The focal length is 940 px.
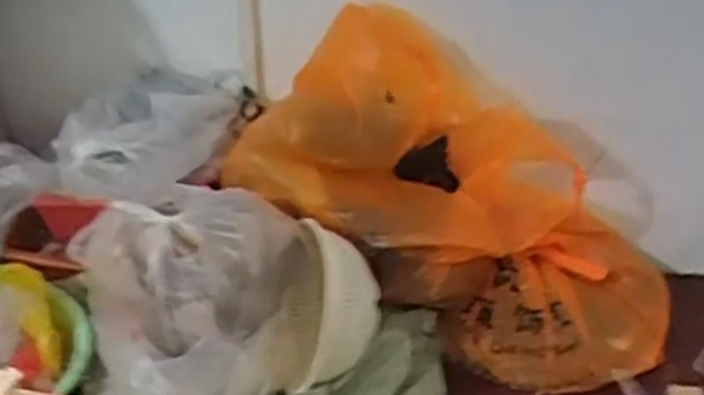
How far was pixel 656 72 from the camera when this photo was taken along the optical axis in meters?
1.396

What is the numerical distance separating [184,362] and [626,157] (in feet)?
2.350

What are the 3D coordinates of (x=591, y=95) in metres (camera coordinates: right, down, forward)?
(0.353, -0.150, 1.378)

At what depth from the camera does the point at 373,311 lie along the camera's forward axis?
4.062ft

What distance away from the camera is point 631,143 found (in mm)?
1401

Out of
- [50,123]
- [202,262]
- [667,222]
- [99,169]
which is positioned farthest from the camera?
[50,123]

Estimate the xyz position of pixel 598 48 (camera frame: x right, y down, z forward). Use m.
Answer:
(0.360, -0.217, 1.367)

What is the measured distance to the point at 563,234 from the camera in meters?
1.413

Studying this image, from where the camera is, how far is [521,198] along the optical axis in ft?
4.488

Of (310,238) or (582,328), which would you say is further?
(582,328)

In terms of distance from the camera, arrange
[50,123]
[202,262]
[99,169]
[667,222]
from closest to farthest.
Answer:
[202,262]
[99,169]
[667,222]
[50,123]

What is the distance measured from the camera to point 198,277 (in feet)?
3.676

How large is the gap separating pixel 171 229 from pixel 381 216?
28.0 cm

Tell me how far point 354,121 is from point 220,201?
239 mm

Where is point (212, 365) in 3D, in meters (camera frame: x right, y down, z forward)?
(-0.172, 0.207, 1.165)

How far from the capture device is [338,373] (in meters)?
1.203

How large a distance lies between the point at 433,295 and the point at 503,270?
143mm

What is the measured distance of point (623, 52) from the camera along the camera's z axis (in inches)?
54.36

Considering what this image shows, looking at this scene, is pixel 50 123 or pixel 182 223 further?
pixel 50 123

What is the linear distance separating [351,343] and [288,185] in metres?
0.243

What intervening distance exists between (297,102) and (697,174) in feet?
2.059

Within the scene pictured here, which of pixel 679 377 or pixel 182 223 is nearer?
pixel 182 223

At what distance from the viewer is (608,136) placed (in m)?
1.391
